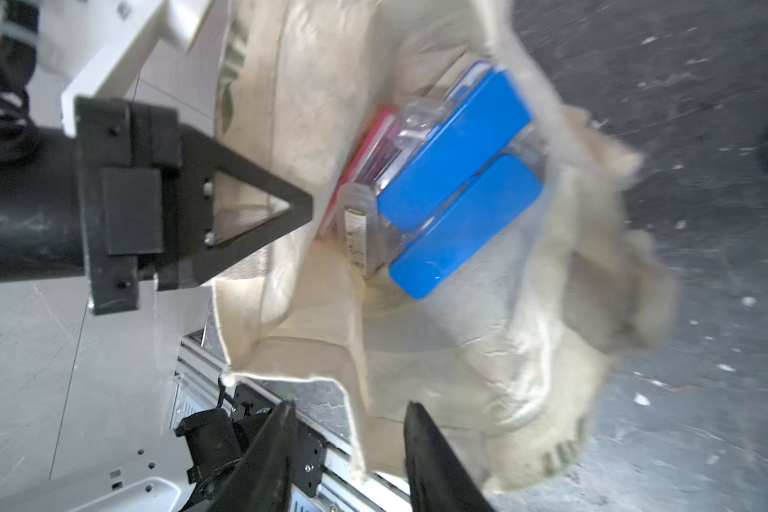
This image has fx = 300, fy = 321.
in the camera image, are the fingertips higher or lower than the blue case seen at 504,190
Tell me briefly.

In the camera image, the fingertips appear lower than the blue case seen at 504,190.

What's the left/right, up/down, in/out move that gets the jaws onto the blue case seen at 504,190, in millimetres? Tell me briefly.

Head 133 millimetres right, 7 millimetres up and 201 millimetres forward.

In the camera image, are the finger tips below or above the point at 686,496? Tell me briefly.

The finger tips appear above the point at 686,496 in the camera image.

